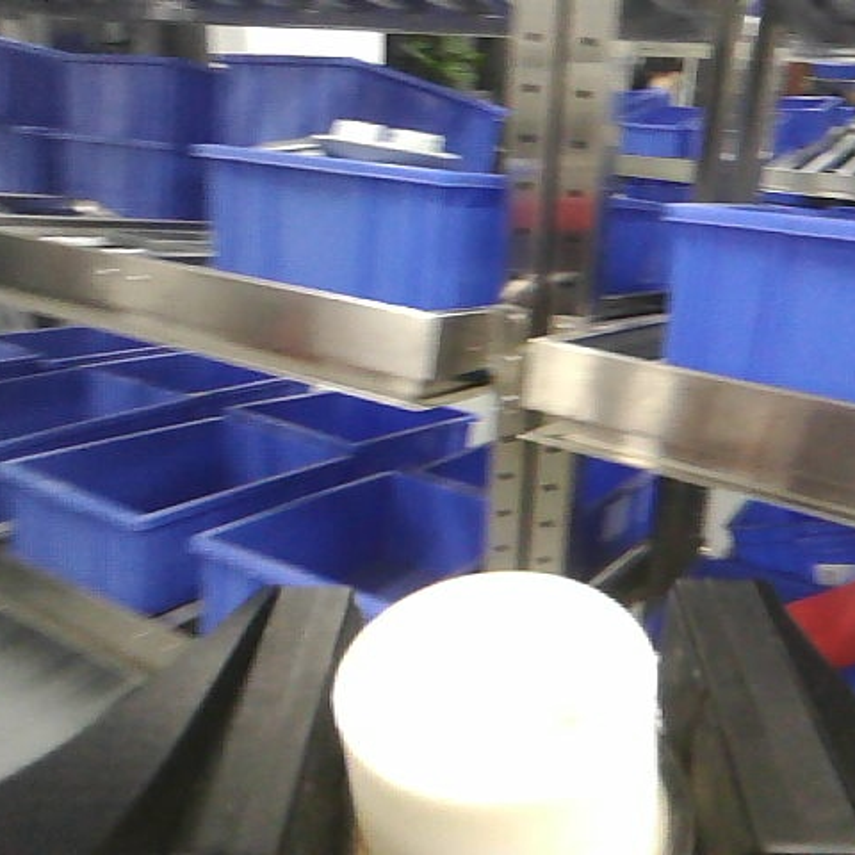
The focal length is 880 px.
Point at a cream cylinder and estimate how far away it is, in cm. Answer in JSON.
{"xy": [496, 695], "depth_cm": 9.5}
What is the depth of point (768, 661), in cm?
9.3
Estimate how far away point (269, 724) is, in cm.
8.6
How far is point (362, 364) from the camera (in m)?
1.014
